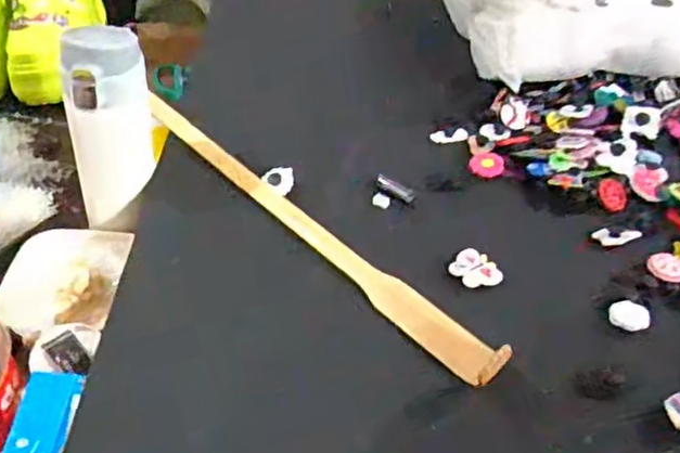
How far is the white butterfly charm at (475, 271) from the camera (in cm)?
47.4
